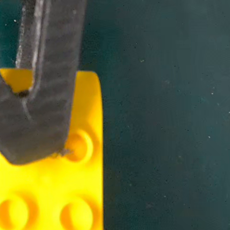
Operator: How much distance separates the camera from the yellow brick at x=41, y=225?
Robot: The yellow brick at x=41, y=225 sits 86 mm from the camera.
Operator: Estimate how far from the lens the point at x=208, y=112 is.
Robot: Along the camera's viewing axis, the point at x=208, y=112 is 219 mm out.
Operator: What's the camera depth reading for the point at x=117, y=79?
Robot: Seen from the camera, the point at x=117, y=79 lies at a depth of 207 mm.
Operator: In this picture, how far from the camera is the point at x=58, y=102?
Robot: The camera sees the point at x=58, y=102 at a depth of 73 mm.
Operator: Tell me: the point at x=90, y=226 or the point at x=194, y=8, which is nearer the camera?
Robot: Between the point at x=90, y=226 and the point at x=194, y=8, the lens is nearest to the point at x=90, y=226.
Operator: From where this photo was taken, how far away is the point at x=33, y=134?
Robot: The depth of the point at x=33, y=134 is 75 mm.
Operator: Does the point at x=172, y=145 lie beyond 500 mm of the camera?
Robot: no
